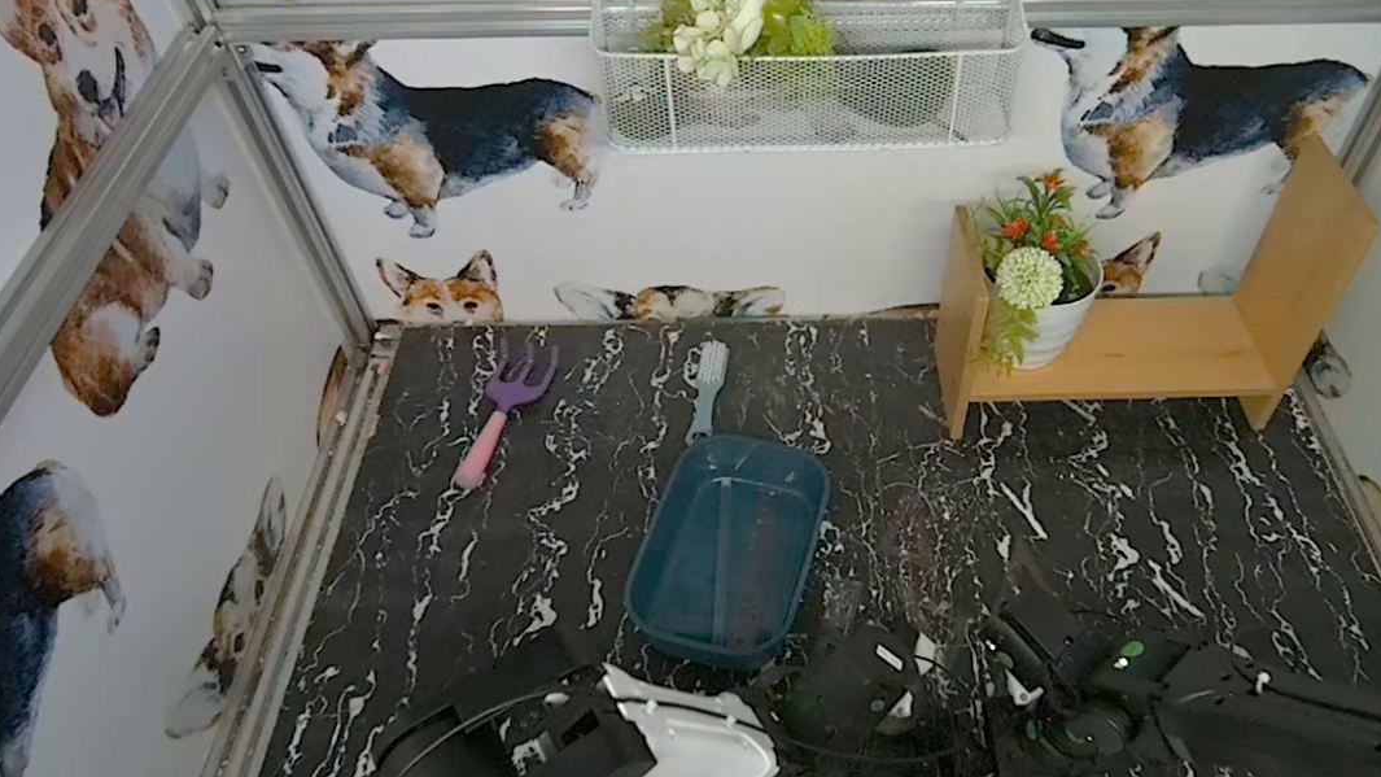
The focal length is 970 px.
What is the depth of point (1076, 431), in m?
1.129
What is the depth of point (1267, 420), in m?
1.122
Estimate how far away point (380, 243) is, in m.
1.175
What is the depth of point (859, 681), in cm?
69.2
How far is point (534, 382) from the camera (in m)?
1.185
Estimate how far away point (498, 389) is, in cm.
117.4
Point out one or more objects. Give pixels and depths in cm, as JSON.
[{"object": "wooden corner shelf", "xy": [1314, 235], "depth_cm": 95.8}, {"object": "purple pink toy fork", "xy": [510, 391], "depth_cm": 117.5}, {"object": "teal plastic storage box", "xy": [729, 541], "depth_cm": 102.9}, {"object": "potted flower white pot", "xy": [1041, 262], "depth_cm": 96.1}]
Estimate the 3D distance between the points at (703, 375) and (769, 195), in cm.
22.8
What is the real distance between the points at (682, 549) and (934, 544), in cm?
26.7
